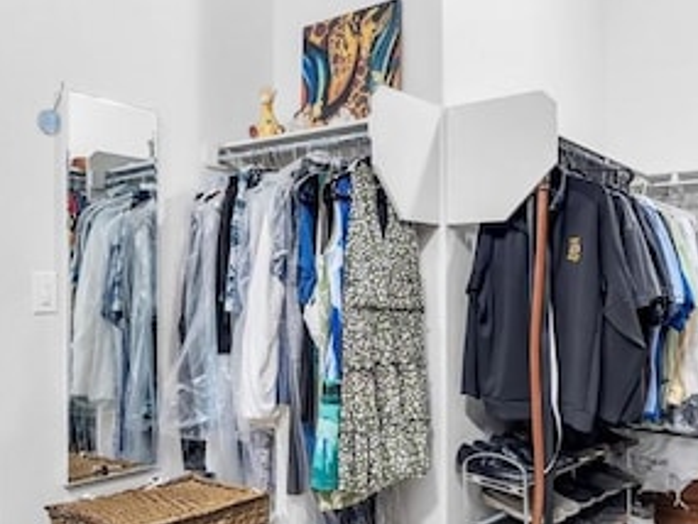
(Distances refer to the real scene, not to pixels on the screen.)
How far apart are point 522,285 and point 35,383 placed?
1.52 metres

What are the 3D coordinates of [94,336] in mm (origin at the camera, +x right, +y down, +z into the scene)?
(-794, 235, 2322)

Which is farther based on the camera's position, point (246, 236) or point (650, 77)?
point (650, 77)

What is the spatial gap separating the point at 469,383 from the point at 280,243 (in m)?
0.79

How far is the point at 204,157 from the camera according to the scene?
274cm

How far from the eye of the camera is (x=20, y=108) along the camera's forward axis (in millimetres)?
2167

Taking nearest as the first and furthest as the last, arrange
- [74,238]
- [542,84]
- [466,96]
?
[74,238] → [466,96] → [542,84]

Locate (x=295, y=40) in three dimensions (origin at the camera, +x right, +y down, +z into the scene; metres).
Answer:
(-0.22, -0.87, 3.04)

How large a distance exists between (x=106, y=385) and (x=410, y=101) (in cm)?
130

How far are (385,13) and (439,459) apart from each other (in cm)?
157

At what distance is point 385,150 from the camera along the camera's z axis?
7.66 ft

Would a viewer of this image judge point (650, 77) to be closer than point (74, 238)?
No

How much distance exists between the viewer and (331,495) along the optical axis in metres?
2.20

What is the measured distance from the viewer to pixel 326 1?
2962mm

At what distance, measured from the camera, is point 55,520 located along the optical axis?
200 centimetres

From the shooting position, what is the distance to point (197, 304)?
2.48m

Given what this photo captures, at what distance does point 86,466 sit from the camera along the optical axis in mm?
2285

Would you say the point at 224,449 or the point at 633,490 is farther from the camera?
the point at 633,490

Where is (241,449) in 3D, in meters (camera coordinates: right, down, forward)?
(-0.35, 0.60, 2.39)

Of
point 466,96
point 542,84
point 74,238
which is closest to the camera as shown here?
point 74,238

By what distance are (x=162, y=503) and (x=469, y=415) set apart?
3.72ft

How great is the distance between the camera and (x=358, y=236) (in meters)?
2.30

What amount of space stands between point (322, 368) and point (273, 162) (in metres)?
0.90
